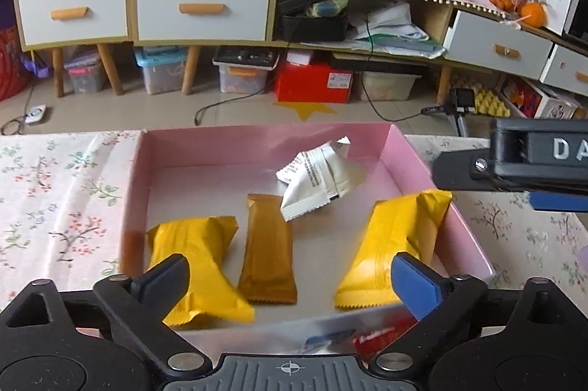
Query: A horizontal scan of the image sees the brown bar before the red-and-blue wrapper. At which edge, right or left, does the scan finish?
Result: right
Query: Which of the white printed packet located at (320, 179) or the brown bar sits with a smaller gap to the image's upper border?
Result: the white printed packet
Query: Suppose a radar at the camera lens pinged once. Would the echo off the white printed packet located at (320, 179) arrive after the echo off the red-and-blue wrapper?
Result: yes
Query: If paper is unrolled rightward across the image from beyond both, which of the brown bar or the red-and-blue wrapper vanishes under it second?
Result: the red-and-blue wrapper
